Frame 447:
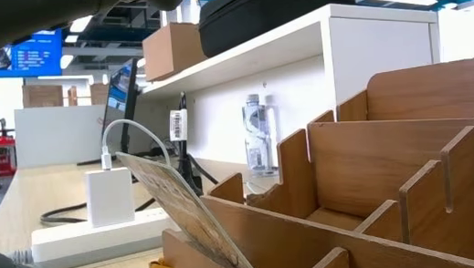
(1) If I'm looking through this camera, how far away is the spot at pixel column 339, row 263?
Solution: 11.4 centimetres.
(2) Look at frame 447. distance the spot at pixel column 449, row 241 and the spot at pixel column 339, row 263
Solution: 5.1 centimetres.
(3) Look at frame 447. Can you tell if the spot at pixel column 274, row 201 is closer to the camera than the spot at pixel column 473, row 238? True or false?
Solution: False.
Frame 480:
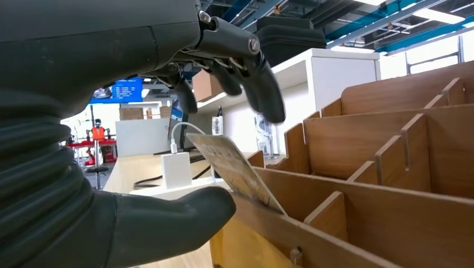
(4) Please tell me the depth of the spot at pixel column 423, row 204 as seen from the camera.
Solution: 8.0 centimetres.
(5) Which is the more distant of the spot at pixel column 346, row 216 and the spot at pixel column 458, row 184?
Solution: The spot at pixel column 458, row 184.
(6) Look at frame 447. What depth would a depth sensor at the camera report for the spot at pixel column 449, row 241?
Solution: 13.8 centimetres.
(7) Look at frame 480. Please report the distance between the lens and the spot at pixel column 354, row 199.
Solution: 10.1 centimetres.
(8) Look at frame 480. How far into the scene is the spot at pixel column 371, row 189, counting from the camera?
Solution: 9.4 centimetres.
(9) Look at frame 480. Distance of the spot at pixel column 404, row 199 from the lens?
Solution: 8.5 centimetres.
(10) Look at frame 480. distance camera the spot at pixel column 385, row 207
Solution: 9.1 centimetres.
